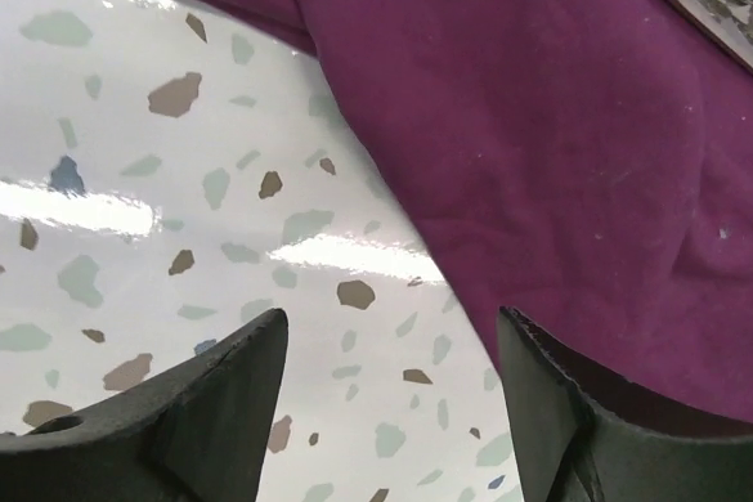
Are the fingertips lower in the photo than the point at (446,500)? No.
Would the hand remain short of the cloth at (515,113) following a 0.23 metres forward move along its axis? No.
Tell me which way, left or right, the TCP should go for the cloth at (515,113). Right.
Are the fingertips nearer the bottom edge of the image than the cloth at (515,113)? Yes.
